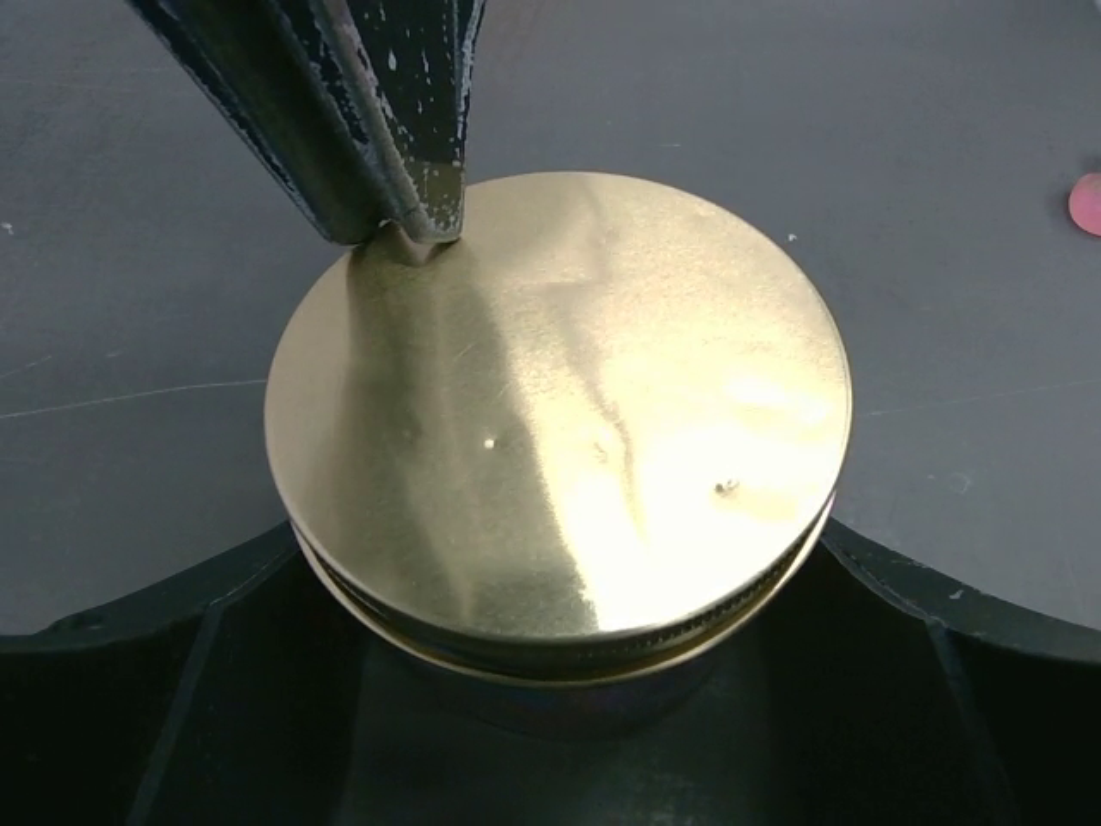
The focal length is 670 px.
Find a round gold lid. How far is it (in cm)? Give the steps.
Pixel: (556, 429)
Opposite edges: (265, 409), (848, 409)
Size in pixels = 848 - 265 = 583 px
Real size ≈ 7.9 cm
Distance = focal length · real size / size in pixels = 670 · 7.9 / 583 = 9.1 cm
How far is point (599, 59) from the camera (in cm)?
25.3
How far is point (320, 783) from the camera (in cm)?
11.6
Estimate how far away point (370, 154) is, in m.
0.089
